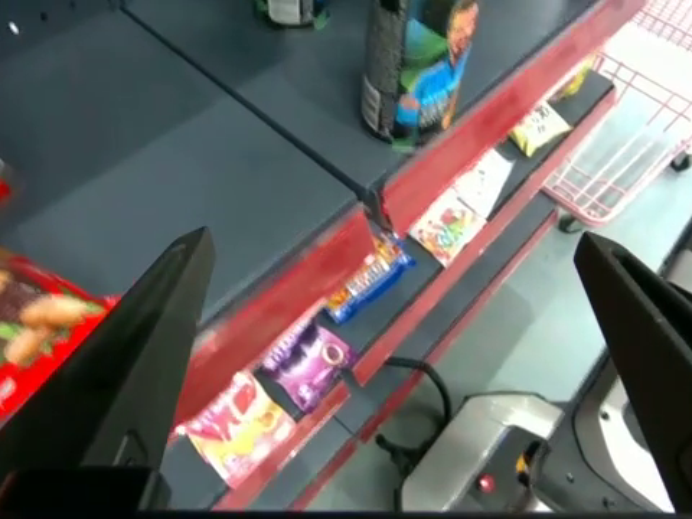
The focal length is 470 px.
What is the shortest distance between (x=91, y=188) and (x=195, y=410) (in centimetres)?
16.4

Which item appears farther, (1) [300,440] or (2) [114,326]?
(1) [300,440]

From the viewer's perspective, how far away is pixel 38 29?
39.2 centimetres

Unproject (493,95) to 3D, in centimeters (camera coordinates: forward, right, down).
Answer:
(37.2, 11.7, -12.9)

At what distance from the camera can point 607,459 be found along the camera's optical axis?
0.388 meters

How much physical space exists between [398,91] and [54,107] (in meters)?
0.254

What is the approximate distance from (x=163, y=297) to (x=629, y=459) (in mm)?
427

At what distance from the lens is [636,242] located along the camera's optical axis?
1436 mm

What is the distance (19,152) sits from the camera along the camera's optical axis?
1.099 ft

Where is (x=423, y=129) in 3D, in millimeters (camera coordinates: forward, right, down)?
(333, 55, -92)

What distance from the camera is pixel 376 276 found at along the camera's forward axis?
72.5 centimetres

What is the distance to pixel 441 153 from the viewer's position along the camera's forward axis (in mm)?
351

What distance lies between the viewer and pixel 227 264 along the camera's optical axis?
29.1 cm

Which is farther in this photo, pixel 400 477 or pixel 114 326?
pixel 400 477

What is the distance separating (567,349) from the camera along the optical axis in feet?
4.173

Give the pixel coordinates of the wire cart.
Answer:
(652,100)

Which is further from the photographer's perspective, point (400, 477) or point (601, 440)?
point (400, 477)

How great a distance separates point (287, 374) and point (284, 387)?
0.018 metres
